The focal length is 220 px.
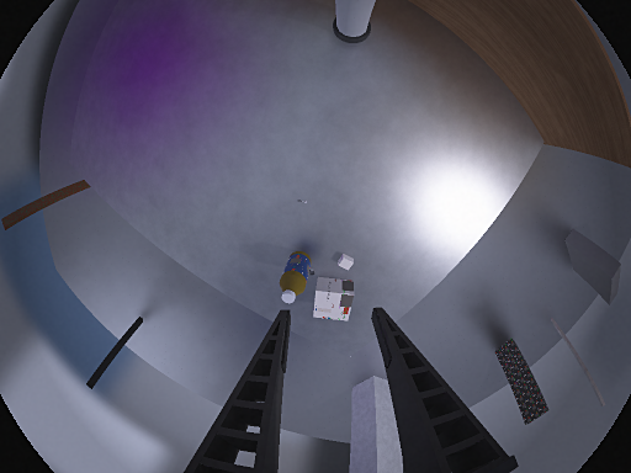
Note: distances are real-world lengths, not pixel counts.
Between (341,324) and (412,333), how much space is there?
1.30 metres

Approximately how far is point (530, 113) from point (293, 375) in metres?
2.75

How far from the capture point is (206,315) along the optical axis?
1.84 m

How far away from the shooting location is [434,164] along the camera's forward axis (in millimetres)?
475

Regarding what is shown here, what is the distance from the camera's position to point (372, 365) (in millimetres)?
1899

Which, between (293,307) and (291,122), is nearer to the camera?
(291,122)

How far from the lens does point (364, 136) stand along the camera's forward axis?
1.544 ft

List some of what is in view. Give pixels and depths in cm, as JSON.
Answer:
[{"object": "bottle", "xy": [295, 276], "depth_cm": 51.4}, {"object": "box", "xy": [333, 298], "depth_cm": 59.8}, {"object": "block", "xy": [345, 261], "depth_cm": 59.0}]

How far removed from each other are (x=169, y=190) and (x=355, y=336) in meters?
0.83

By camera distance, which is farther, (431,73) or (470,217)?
(470,217)

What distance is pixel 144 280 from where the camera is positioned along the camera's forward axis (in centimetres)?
178.6

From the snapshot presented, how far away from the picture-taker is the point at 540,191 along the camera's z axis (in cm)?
99.6

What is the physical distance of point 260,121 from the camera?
0.48 metres

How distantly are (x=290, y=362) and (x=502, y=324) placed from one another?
227.4 cm

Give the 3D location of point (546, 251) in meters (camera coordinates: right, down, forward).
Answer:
(2.071, 0.138, 1.174)

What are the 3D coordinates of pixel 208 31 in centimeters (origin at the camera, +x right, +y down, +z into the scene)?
(-29.5, -56.8, 36.3)

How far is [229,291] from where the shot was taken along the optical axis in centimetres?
72.4

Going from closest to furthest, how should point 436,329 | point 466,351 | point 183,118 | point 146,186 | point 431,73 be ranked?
1. point 431,73
2. point 183,118
3. point 146,186
4. point 436,329
5. point 466,351
